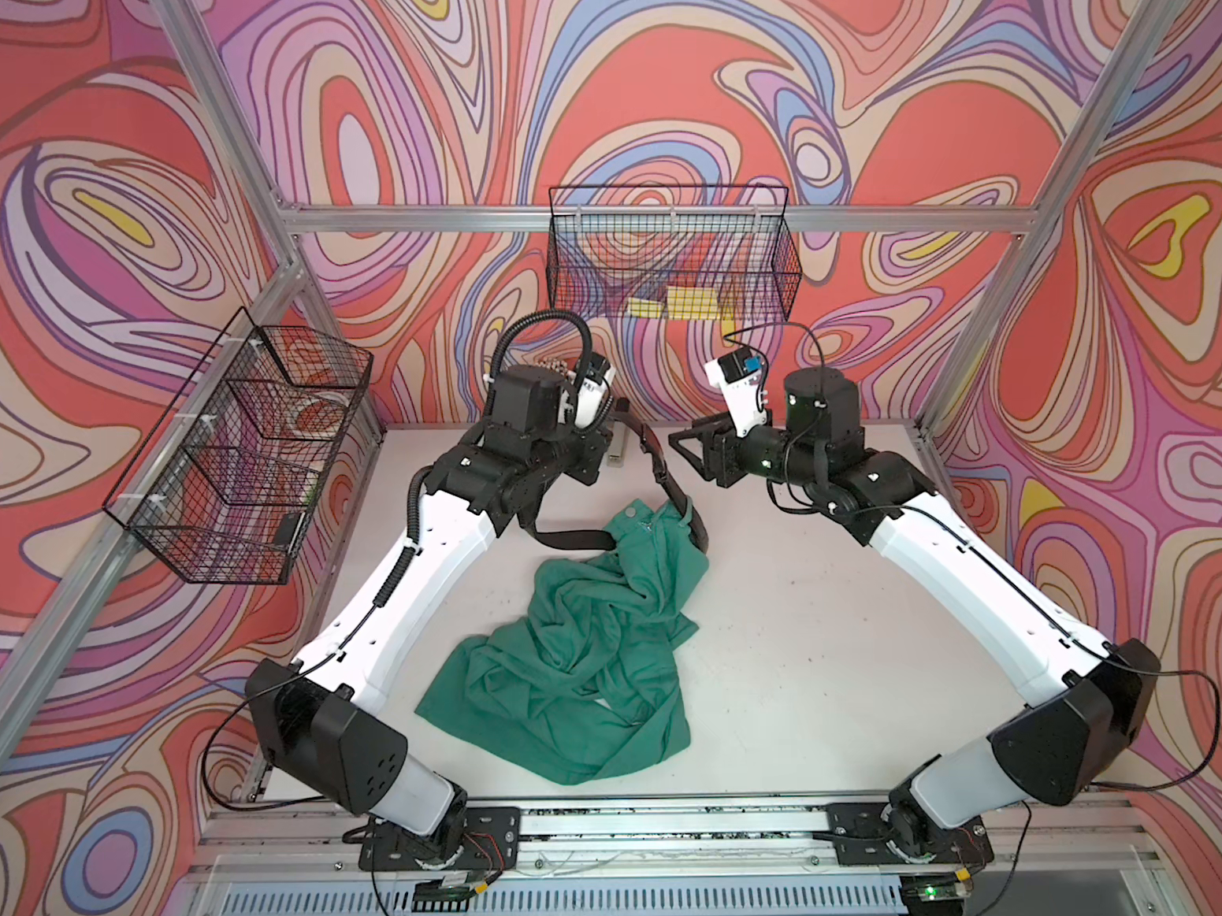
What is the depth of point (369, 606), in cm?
45.2
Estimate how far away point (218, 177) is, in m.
0.80
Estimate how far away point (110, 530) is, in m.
0.60
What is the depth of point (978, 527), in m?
1.11
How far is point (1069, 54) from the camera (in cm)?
77.2
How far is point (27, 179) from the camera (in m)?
0.54
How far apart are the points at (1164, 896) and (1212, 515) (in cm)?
48.5
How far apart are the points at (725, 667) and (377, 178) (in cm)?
92.2
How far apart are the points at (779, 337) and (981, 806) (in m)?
0.82
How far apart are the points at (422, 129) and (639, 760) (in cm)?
94.2
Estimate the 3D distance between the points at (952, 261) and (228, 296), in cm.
114.9
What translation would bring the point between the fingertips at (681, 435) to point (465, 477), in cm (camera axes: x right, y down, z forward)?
-21.5, 5.5, -21.1
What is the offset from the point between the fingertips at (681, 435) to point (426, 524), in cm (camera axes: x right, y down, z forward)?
-24.0, 9.5, -23.9
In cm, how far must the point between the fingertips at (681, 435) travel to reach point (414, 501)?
35.3
